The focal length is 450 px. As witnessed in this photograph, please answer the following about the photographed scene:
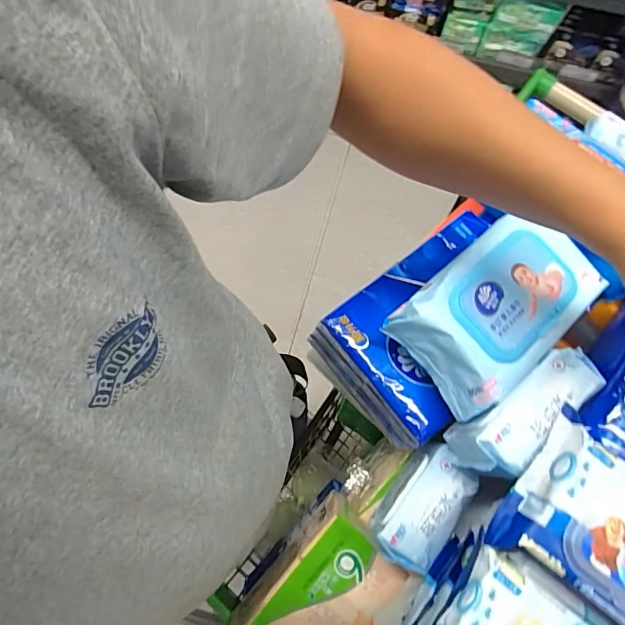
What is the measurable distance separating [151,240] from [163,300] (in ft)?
0.124

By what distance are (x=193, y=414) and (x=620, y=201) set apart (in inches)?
10.92

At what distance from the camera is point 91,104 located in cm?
14.3

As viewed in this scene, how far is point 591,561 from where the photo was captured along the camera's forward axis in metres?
0.305

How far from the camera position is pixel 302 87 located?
241mm

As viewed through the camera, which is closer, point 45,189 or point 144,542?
point 45,189

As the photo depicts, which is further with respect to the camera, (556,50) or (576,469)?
(556,50)

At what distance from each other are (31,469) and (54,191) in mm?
115

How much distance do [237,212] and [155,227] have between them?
133.3 cm

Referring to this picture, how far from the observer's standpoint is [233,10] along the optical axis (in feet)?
0.640

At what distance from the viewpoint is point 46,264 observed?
0.533 ft

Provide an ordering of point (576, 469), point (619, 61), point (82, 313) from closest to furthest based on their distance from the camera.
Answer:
point (82, 313) < point (576, 469) < point (619, 61)

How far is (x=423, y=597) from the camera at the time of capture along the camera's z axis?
14.77 inches

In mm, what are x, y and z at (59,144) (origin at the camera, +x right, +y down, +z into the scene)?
(-86, -57, 154)

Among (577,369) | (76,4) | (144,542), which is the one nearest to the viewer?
(76,4)

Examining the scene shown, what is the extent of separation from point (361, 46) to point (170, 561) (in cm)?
34.6

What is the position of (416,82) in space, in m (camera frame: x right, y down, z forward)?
(0.063, -0.140, 0.274)

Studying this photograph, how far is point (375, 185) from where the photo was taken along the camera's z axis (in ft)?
5.079

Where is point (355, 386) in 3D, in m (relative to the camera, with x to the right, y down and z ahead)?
(0.044, 0.075, 0.462)

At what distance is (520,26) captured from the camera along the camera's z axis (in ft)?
3.821

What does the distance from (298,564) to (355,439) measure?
44.0 centimetres

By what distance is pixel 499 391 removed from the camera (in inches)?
14.01

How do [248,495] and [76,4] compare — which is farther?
[248,495]
